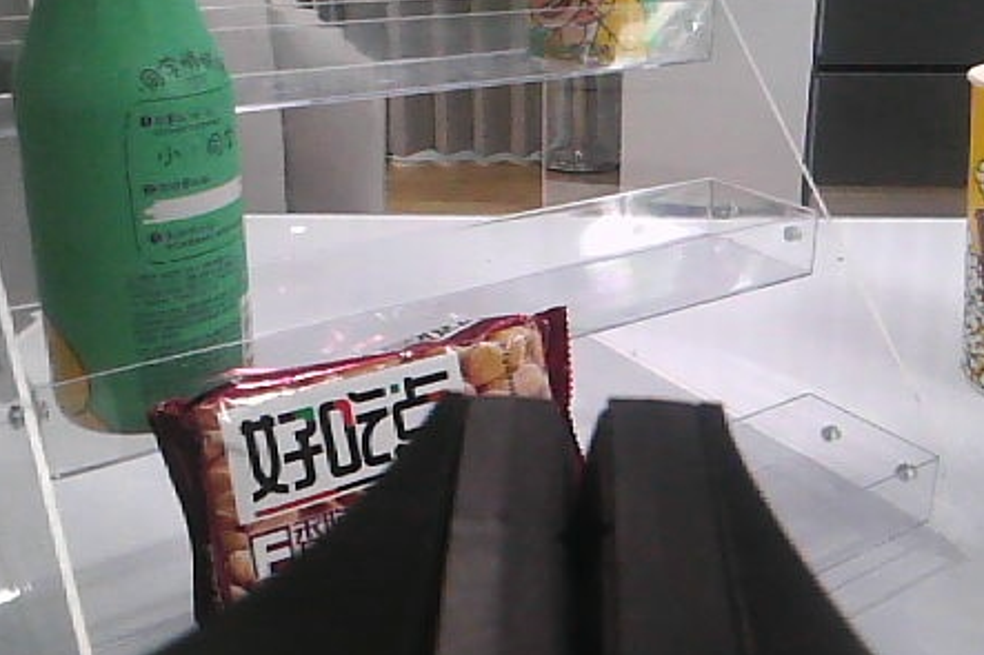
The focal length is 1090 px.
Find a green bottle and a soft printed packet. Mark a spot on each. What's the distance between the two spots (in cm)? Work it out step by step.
Green bottle: at (123, 94), depth ≈ 32.8 cm
Soft printed packet: at (272, 454), depth ≈ 32.8 cm
Offset across the image ≈ 11.7 cm
Depth offset = 32.8 − 32.8 = 0.0 cm
Straight-line distance = √(offset across the image² + depth offset²) = √(11.7² + 0.0²) = 11.7 cm
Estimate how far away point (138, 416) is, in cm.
35.0
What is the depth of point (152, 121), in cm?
33.2
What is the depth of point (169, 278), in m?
0.35
